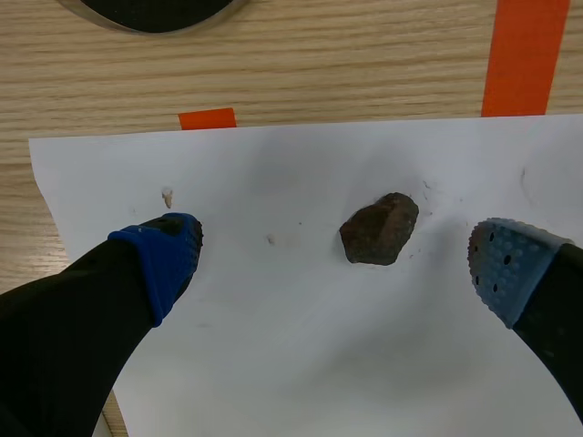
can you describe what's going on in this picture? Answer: a two-fingered gripper with blue textured tips is held over a white sheet on a light wood-grain surface, with a small dark brown lump between the fingertips. there are bits of orange-red tape near the top of the sheet and part of a round black object at the top left. a few small specks and smudges are on the sheet too.
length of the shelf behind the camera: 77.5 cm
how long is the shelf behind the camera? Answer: the shelf is 77.5 cm long.
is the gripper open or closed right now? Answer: it's open, with a wide gap between the two fingers.
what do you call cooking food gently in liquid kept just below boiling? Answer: simmering
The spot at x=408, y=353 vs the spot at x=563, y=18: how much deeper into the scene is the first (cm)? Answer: 6
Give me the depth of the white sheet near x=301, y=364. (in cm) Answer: 18
